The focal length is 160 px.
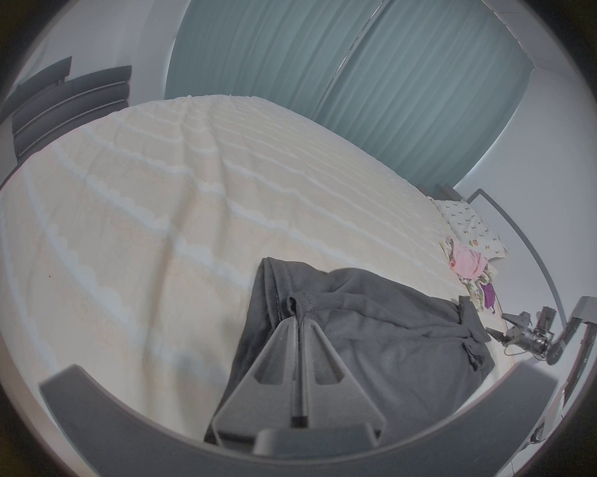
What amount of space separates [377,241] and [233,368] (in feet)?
0.935

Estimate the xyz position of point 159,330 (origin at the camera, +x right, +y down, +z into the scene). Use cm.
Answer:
(-9.5, 6.3, 8.1)

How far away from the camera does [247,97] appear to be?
0.760 meters

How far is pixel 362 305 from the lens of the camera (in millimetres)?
159

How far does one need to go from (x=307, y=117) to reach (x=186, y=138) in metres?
1.378

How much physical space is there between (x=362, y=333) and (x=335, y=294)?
51mm

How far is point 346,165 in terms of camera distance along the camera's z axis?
51.1 cm

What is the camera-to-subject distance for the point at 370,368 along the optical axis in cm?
12.0

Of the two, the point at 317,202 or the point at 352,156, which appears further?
the point at 352,156

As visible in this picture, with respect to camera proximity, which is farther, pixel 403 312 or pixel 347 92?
pixel 347 92

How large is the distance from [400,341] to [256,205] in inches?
9.77

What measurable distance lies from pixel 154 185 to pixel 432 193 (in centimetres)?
213.1

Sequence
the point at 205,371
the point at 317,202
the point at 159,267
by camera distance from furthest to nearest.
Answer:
the point at 317,202
the point at 159,267
the point at 205,371

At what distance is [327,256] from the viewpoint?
0.198 m

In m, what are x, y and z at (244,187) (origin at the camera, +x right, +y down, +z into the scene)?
(-0.073, -0.070, 0.210)

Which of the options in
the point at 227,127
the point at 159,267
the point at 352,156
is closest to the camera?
the point at 159,267

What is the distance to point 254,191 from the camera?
21.4 cm

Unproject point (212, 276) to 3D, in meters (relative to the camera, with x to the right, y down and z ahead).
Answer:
(-0.071, 0.031, 0.124)

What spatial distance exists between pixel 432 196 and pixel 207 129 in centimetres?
188.3

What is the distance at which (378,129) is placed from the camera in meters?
1.173

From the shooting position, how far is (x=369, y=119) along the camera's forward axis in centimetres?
113.3

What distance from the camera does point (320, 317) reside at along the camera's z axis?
135mm

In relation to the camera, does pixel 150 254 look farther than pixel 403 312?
No
